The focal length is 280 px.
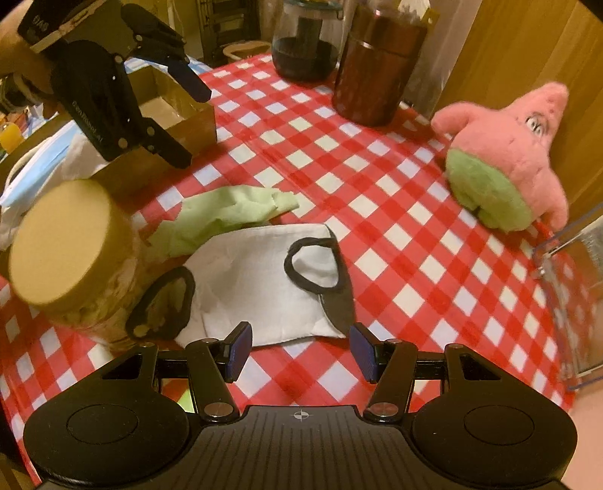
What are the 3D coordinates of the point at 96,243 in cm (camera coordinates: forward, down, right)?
(12.7, -1.0, -11.4)

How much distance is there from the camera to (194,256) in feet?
0.76

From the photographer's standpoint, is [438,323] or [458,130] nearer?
[438,323]

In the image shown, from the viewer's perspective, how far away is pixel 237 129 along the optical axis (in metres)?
0.37

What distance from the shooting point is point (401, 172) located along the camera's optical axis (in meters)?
0.37

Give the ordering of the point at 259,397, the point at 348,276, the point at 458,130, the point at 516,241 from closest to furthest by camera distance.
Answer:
the point at 259,397
the point at 348,276
the point at 458,130
the point at 516,241

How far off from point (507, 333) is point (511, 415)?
0.993ft

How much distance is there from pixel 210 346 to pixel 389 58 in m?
0.41

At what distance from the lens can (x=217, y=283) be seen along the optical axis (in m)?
0.25

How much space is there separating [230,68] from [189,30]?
1.64m

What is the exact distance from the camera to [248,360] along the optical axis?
23.4 cm

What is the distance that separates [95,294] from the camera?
0.14m

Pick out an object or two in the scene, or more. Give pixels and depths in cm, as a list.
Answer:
- crumpled light green cloth (230, 214): 27.8 cm
- cardboard box (199, 130): 31.7 cm
- white face mask (264, 286): 25.8 cm
- yellow-lidded jar (71, 256): 12.1 cm

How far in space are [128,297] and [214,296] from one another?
0.09 m

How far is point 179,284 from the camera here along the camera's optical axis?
21.7 centimetres

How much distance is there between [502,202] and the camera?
28.8 cm

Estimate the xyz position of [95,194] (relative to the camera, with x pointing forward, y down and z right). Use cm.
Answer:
(14.0, -4.1, -12.9)

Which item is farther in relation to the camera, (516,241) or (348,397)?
(516,241)
